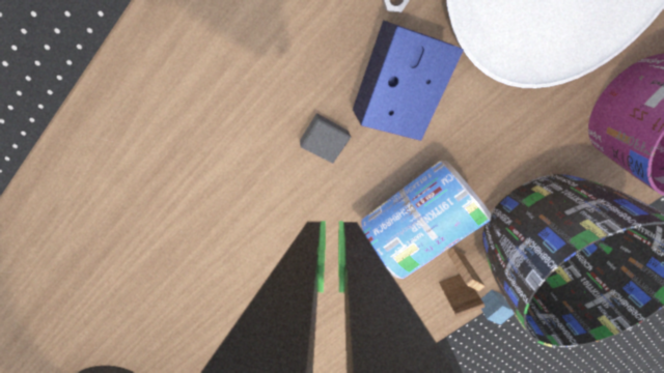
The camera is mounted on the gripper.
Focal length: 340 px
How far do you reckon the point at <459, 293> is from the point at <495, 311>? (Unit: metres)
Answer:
0.075 m
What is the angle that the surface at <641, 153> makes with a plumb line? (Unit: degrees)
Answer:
4°
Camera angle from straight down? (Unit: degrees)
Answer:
32°
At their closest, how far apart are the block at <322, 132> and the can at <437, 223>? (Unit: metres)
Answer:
0.069 m
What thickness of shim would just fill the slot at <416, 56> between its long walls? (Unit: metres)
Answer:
0.009 m
